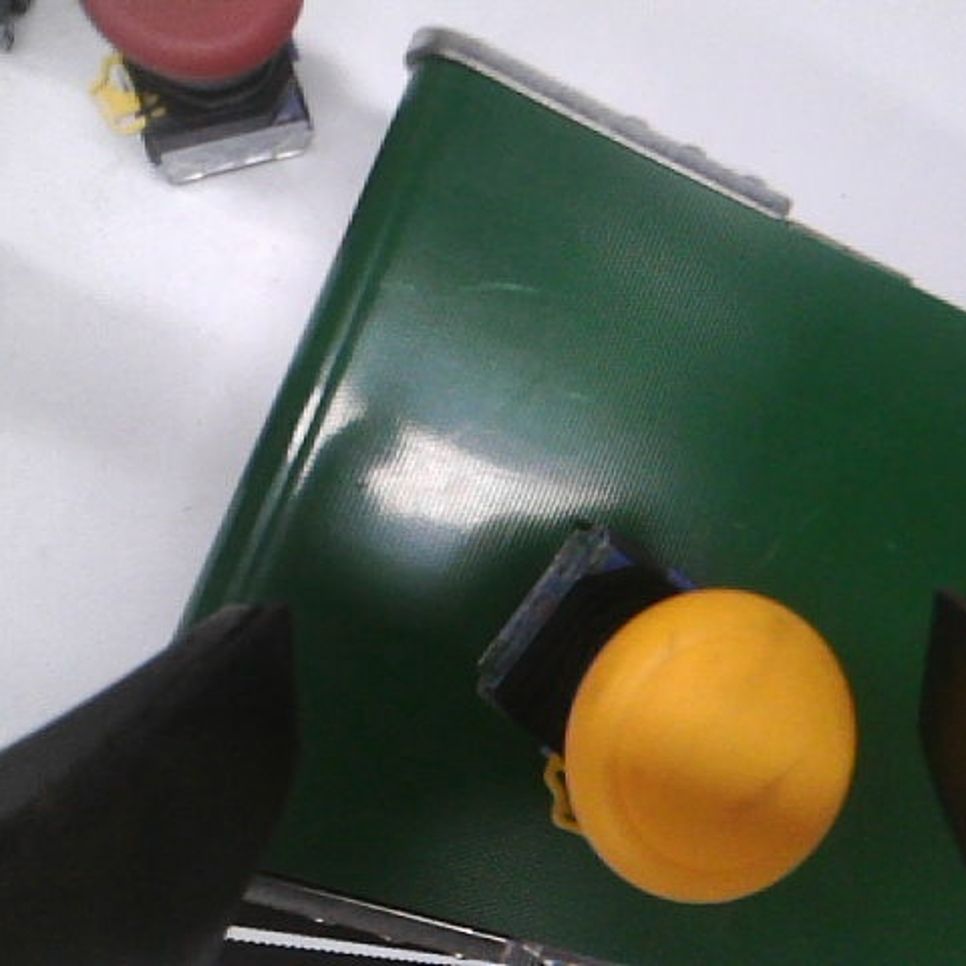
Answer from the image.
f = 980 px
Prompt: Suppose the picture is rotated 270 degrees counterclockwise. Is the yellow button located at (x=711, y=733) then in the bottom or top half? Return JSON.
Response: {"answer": "bottom"}

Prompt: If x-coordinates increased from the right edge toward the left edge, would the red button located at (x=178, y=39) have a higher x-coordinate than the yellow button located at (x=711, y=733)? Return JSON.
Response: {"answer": "yes"}

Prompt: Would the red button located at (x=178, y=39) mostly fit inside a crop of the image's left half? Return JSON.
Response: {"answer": "yes"}

